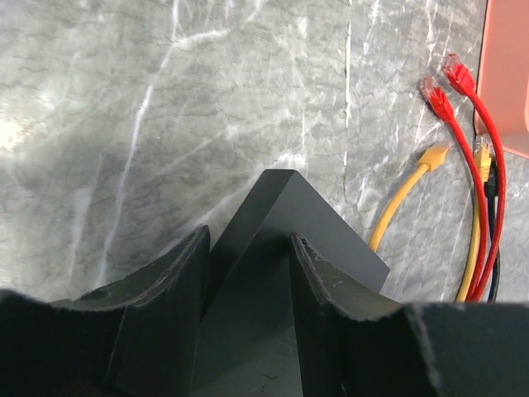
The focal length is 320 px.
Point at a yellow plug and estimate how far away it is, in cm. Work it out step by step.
Position in the image: (434, 156)
Opposite edges: (428, 148), (442, 162)
Size in pixels = √((442 - 428)² + (162 - 148)²) = 20 px
Physical size ≈ 1.5 cm
Distance from the camera = focal length × physical size / size in pixels = 320 × 1.5 / 20 = 24.0 cm
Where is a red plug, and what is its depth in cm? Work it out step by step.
Position in the image: (456, 72)
Opposite edges: (447, 56), (468, 92)
Size in pixels = √((468 - 447)² + (92 - 56)²) = 42 px
Physical size ≈ 3.5 cm
Distance from the camera = focal length × physical size / size in pixels = 320 × 3.5 / 42 = 26.7 cm
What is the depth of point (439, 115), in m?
0.25
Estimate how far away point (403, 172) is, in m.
0.24
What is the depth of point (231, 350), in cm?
14.7
